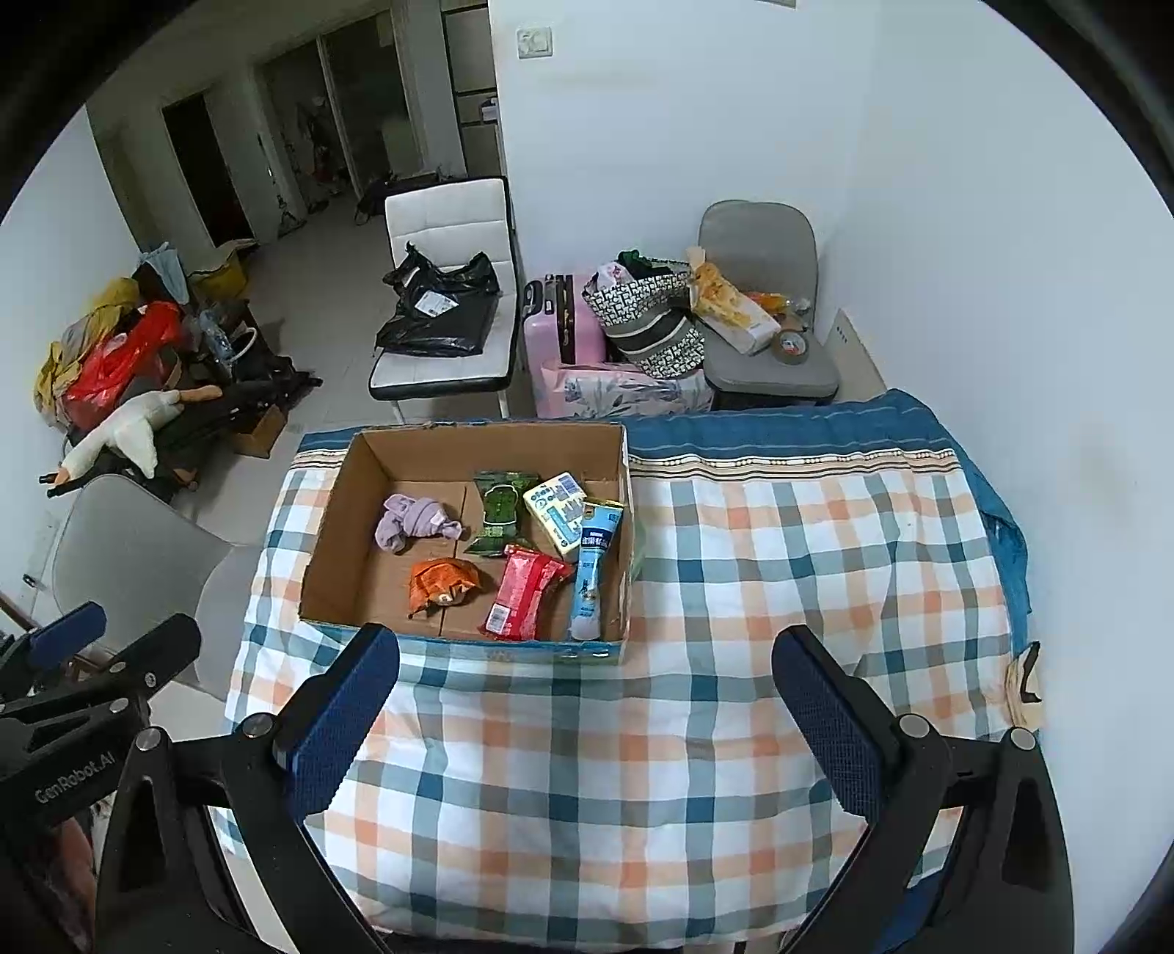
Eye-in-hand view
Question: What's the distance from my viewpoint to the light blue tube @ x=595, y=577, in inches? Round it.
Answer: Roughly 18 inches

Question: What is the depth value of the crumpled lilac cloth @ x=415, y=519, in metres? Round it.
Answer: Roughly 0.51 metres

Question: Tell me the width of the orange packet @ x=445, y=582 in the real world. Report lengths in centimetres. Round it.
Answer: Roughly 5 centimetres

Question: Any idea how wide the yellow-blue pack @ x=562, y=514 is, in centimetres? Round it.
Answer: Roughly 6 centimetres

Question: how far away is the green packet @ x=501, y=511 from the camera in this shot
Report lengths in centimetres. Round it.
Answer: Roughly 52 centimetres

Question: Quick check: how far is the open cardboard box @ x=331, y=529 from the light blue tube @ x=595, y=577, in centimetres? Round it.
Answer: Roughly 30 centimetres

